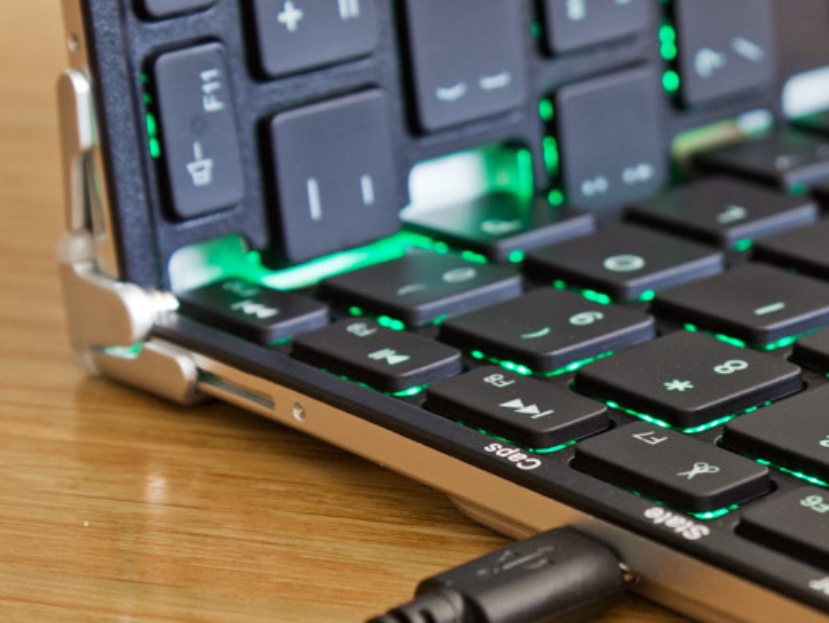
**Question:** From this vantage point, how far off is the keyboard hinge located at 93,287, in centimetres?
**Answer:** 23.2 cm

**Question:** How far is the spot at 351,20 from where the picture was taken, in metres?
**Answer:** 0.241 m

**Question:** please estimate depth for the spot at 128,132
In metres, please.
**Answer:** 0.228 m

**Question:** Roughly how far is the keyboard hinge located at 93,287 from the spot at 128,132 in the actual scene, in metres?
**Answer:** 0.015 m

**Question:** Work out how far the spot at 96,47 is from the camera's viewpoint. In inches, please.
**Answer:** 8.8 in

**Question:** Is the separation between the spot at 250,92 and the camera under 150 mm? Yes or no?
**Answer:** no

